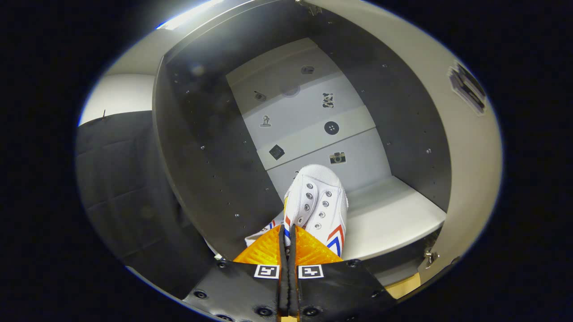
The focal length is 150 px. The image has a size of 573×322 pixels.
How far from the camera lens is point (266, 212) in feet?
1.059

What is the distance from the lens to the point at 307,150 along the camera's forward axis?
0.370 meters

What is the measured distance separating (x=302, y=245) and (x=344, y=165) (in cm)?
29.3

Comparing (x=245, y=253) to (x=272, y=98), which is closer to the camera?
(x=245, y=253)

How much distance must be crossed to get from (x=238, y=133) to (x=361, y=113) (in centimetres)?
32.2

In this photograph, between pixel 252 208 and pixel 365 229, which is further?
pixel 252 208

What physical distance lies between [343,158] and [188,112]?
14.63 inches

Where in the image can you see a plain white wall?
[118,94]

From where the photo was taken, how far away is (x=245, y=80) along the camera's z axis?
38.1 cm

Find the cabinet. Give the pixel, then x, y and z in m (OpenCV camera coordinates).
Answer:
[201, 156], at (-0.156, -0.020, 0.224)

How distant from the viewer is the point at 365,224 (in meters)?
0.207

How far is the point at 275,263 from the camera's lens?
76 mm

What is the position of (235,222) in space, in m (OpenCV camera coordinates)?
(-0.098, 0.113, 0.232)

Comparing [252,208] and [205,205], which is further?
[252,208]

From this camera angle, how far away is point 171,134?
0.173 meters

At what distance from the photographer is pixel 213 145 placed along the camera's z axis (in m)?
0.262

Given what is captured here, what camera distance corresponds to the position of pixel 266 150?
0.399 metres

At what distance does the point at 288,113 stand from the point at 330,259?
376 millimetres

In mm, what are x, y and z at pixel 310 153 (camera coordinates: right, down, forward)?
(52, -39, 370)
